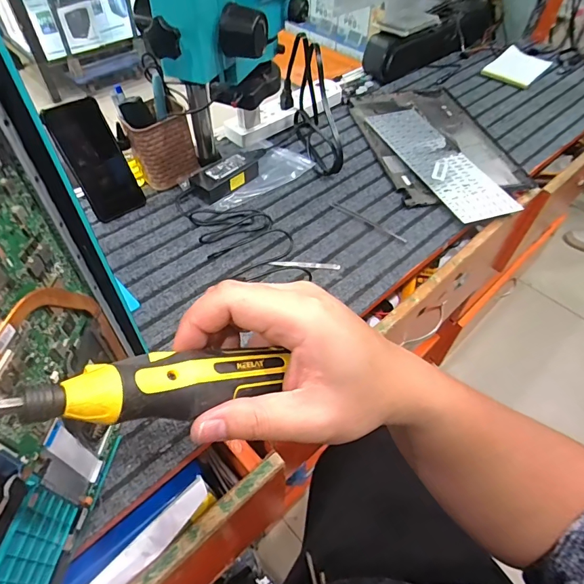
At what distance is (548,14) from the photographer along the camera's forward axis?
1068 millimetres

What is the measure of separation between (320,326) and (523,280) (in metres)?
1.485

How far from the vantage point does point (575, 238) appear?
1.605 meters

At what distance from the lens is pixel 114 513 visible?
1.214ft

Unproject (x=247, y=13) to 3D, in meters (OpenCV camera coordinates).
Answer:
(-0.047, -0.297, 0.437)

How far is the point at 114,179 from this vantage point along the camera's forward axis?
59.3cm

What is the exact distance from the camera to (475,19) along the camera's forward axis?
1.068 metres

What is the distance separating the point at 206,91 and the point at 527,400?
146.5cm

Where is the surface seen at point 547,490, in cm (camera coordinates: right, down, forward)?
(18.2, 14.2, 29.2)

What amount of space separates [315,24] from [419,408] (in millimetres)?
2514

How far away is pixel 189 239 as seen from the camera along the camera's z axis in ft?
1.912

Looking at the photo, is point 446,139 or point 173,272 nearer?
point 173,272

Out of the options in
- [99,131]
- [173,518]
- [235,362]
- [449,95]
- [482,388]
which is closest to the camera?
[235,362]

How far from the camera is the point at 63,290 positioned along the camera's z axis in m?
0.287

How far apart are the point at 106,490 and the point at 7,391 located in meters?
0.186

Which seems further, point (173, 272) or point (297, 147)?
point (297, 147)

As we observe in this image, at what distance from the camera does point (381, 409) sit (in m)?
0.236

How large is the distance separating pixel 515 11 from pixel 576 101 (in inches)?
12.82

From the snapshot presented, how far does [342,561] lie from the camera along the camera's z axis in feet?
1.661

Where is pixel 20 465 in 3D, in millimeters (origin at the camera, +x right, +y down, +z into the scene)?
(-174, 111, 261)

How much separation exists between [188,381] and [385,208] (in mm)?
501

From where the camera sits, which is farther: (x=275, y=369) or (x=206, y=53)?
(x=206, y=53)

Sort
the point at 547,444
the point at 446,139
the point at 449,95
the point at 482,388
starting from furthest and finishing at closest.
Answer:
the point at 482,388 → the point at 449,95 → the point at 446,139 → the point at 547,444
